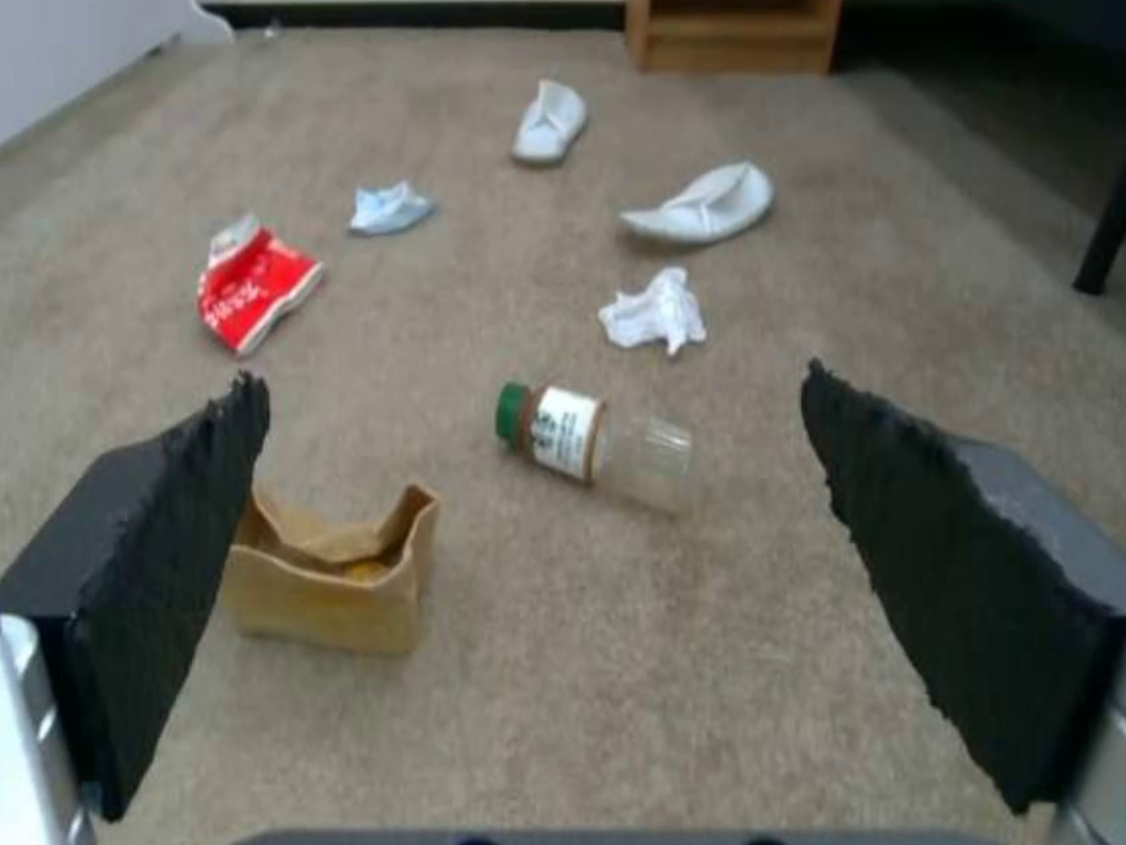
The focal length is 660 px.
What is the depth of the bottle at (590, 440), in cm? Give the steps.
Physical size ≈ 16.3 cm
Edges: (497, 409), (690, 474)
Apparent size = √((690 − 497)² + (474 − 409)²) = 204 px
Distance = focal length × physical size / apparent size = 660 × 16.3 / 204 = 52.7 cm
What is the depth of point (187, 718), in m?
0.425
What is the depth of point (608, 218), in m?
0.907
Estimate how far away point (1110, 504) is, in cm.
53.1
